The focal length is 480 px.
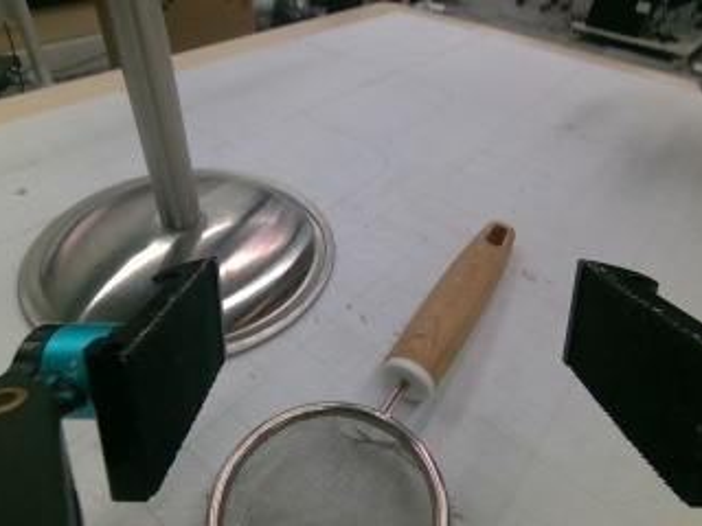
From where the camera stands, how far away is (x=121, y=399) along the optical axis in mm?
67

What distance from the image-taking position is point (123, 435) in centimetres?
6.8

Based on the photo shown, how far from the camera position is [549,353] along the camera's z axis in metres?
0.208

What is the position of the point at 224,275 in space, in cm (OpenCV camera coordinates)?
(-5.8, 0.6, 21.9)

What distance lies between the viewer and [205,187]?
0.271 m

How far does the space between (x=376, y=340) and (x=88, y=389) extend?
14.9 centimetres

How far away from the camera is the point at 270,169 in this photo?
1.005 feet

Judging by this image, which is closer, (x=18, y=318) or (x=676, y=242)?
(x=18, y=318)

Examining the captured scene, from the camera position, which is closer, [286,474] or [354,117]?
[286,474]

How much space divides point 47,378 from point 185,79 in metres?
0.388

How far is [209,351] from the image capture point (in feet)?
0.312

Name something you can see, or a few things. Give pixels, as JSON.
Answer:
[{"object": "wooden-handled steel mesh strainer", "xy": [327, 465]}]

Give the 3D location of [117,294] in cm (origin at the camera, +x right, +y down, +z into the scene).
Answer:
(-10.1, 1.4, 20.4)

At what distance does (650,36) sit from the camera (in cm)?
269.8

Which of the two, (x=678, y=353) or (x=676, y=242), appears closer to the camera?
(x=678, y=353)

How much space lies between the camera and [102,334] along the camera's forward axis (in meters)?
0.078

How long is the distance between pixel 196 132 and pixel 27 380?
299mm

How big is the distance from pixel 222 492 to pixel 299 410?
36 mm
